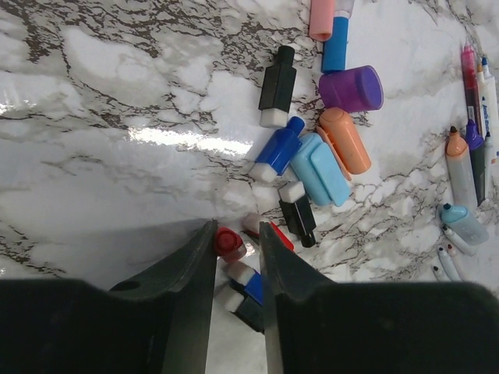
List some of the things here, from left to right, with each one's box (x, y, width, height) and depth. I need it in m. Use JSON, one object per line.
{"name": "black marker cap", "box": [234, 292, 30, 41], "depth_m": 0.158}
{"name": "blue marker cap", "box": [250, 117, 55, 66], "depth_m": 0.156}
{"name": "black marker cap", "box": [258, 46, 38, 67], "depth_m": 0.152}
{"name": "black marker cap", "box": [279, 195, 38, 53], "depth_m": 0.171}
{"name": "blue marker cap", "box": [292, 133, 58, 73], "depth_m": 0.165}
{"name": "pink marker cap", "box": [309, 0, 25, 42], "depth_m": 0.167}
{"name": "orange highlighter", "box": [317, 108, 55, 73], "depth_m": 0.171}
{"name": "purple cap", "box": [319, 65, 65, 48], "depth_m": 0.163}
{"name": "blue marker cap", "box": [321, 16, 28, 58], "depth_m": 0.173}
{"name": "white pen", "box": [437, 247, 24, 34], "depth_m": 0.304}
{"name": "white pen", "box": [442, 225, 34, 31], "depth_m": 0.332}
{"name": "white pen", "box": [447, 244, 22, 36], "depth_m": 0.312}
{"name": "pink pen", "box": [461, 41, 23, 95], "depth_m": 0.279}
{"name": "purple cap", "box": [465, 119, 19, 31], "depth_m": 0.290}

